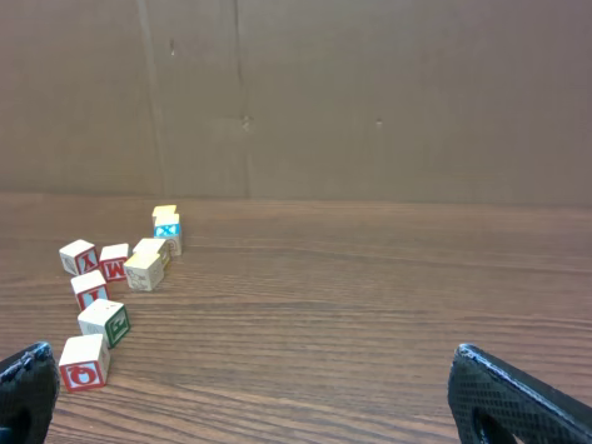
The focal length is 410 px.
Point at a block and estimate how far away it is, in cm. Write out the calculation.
Pixel: (85, 352)
Endpoints: (79, 337), (89, 388)
Size in pixels = sqrt((89 - 79)**2 + (388 - 337)**2) = 52 px
Real size ~ 4.1 cm
Distance from the camera = focal length * real size / size in pixels = 410 * 4.1 / 52 = 32.3 cm
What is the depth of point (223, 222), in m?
0.578
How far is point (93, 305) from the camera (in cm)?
37.5
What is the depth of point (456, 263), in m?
0.447
